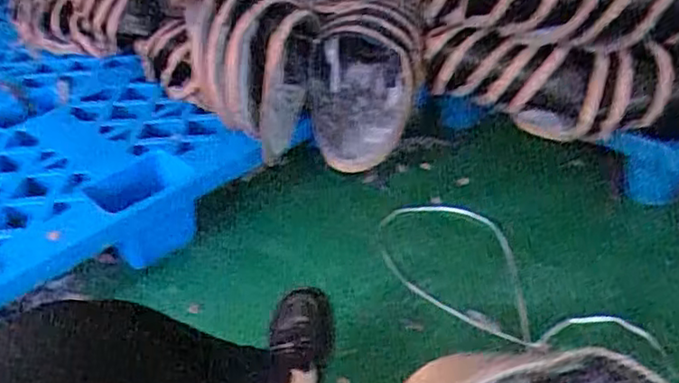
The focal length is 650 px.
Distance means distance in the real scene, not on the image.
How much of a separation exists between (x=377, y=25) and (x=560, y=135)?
347 mm

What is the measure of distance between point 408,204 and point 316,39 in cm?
32.7

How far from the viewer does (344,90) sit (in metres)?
1.124

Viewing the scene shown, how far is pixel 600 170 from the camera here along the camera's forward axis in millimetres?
1044

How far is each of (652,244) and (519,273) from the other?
0.207 metres

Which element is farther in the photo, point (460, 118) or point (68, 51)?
point (68, 51)

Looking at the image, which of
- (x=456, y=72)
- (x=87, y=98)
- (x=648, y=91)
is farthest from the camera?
(x=87, y=98)

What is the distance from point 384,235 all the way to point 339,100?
0.247m

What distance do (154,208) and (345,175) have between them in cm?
34.4

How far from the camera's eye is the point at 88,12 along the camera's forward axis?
54.99 inches

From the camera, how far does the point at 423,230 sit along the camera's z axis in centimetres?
111.3

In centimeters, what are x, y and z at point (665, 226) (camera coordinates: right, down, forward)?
(51.5, 5.5, 102.3)

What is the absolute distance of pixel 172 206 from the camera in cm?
103.5

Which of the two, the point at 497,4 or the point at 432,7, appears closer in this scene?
the point at 497,4

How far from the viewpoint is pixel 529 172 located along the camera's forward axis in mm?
1101

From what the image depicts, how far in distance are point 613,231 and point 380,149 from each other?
0.402 metres

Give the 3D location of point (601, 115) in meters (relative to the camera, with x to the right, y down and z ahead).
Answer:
(0.414, -0.120, 1.022)

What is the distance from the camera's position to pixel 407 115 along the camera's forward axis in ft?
3.812

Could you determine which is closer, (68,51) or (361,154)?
(361,154)

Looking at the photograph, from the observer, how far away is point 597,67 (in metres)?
1.001

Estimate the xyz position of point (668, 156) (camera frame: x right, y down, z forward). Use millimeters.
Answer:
(521, -55, 1026)

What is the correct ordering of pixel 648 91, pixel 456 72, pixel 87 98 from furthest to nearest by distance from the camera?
1. pixel 87 98
2. pixel 456 72
3. pixel 648 91

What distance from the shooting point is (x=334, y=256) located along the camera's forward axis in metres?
1.119
